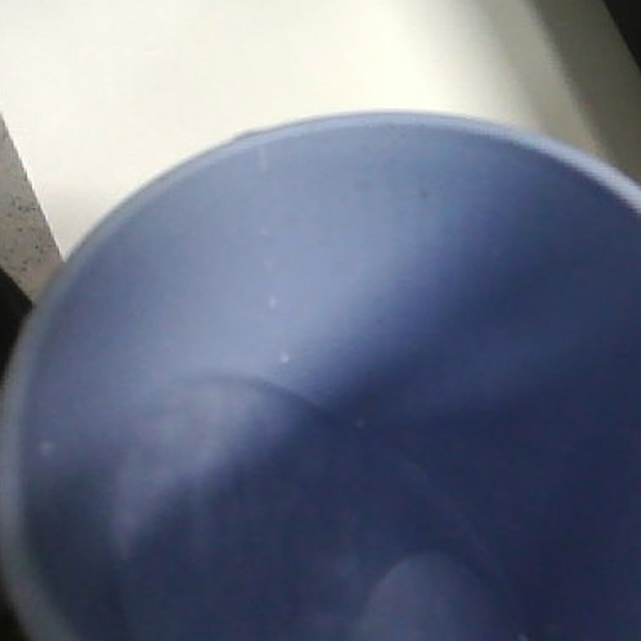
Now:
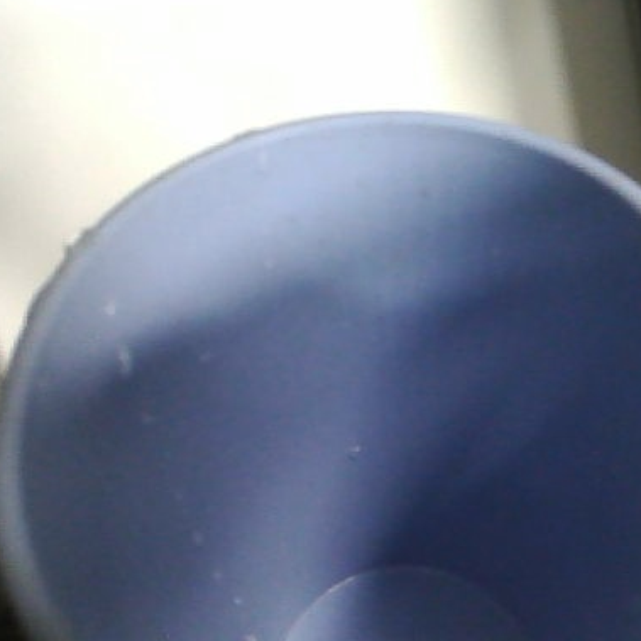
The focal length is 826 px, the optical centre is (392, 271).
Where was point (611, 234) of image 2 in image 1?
moved
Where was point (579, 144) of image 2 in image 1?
out of view
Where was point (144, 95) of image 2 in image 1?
hidden
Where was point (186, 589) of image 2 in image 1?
on the gripper
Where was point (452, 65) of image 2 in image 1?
hidden
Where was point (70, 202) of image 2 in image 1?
hidden
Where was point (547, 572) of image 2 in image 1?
on the gripper
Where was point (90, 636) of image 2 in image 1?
on the gripper
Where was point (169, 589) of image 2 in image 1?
on the gripper
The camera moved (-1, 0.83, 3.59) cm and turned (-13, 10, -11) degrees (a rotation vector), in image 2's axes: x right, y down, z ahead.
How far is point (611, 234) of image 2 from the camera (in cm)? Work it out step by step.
In image 1: it moved, so can't triangulate
Estimated depth ~ 9.7 cm
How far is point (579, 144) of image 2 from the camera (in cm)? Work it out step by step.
In image 1: out of view, so can't triangulate
Estimated depth ~ 32.3 cm
